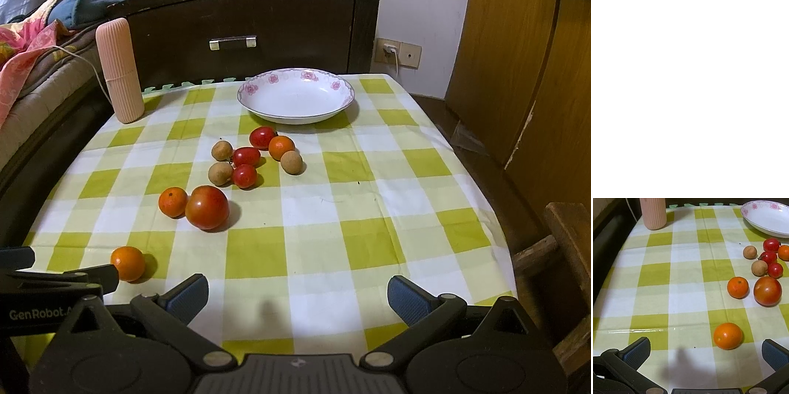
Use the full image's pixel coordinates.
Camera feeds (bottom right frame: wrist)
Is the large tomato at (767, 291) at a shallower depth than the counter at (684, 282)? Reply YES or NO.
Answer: YES.
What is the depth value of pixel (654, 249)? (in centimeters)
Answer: It's about 35 centimeters away.
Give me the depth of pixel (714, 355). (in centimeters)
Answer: About 21 centimeters from the camera.
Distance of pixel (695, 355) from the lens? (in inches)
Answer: Close to 8 inches.
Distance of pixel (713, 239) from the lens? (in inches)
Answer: Somewhere near 14 inches.
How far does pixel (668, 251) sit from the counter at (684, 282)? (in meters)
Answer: Just about 0.09 meters.
